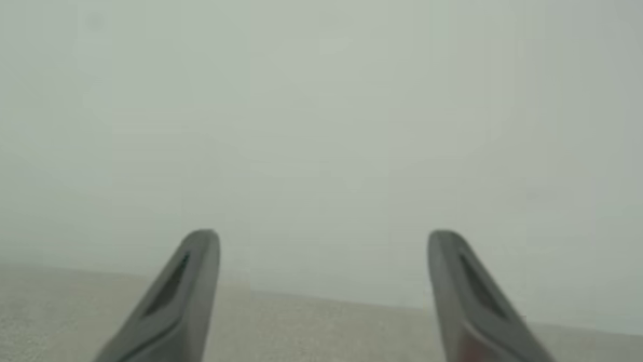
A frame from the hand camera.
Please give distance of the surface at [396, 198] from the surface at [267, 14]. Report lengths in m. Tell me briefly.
Around 0.270 m, point to point.

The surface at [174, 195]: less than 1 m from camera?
yep

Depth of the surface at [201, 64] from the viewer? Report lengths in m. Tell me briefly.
Close to 0.669 m.

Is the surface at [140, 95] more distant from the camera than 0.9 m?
nope

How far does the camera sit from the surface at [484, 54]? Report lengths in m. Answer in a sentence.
The surface at [484, 54] sits about 0.604 m away.

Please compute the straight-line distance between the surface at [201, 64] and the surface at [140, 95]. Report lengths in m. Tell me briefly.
0.095 m

